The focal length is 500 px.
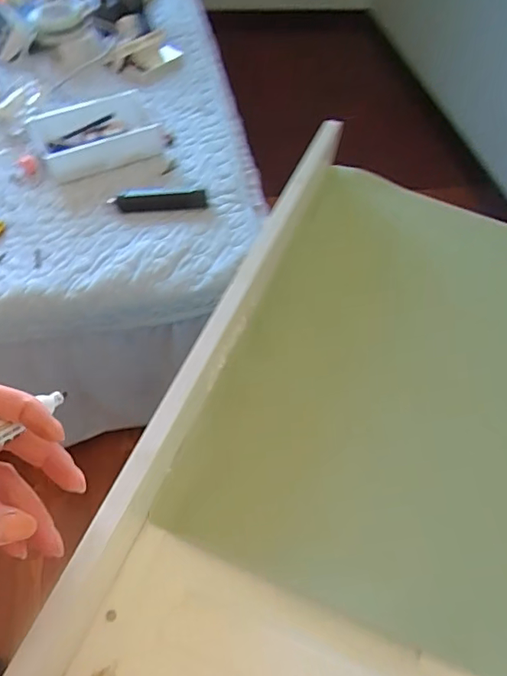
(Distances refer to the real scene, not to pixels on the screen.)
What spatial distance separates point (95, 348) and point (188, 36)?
2.874 ft

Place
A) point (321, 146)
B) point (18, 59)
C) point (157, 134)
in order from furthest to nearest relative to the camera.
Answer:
point (18, 59) → point (157, 134) → point (321, 146)

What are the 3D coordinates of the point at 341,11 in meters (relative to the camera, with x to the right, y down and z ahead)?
(0.385, -1.437, 2.261)

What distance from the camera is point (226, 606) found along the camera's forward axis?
278mm

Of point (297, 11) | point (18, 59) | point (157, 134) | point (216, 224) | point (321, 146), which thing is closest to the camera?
point (321, 146)

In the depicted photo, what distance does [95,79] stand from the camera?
1154mm

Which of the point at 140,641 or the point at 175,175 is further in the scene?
the point at 175,175

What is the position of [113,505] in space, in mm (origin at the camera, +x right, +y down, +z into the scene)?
(-73, 87, 254)

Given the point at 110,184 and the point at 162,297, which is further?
the point at 110,184

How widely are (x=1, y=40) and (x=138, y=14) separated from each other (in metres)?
0.319

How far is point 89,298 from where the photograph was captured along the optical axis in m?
0.759

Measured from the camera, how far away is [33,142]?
94.4 centimetres

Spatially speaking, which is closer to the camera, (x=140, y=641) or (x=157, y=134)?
(x=140, y=641)

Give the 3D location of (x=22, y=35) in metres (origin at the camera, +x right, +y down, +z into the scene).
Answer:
(-0.526, -0.687, 1.138)

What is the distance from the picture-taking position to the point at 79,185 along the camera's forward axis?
893mm

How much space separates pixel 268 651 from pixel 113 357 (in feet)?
2.014

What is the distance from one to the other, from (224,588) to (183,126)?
96.1cm

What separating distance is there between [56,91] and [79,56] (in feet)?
0.341

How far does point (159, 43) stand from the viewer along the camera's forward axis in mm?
1188

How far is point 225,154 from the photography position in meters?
0.974

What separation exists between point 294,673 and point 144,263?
0.631 m

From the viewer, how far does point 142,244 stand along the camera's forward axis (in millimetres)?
815

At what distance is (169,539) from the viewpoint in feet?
0.971
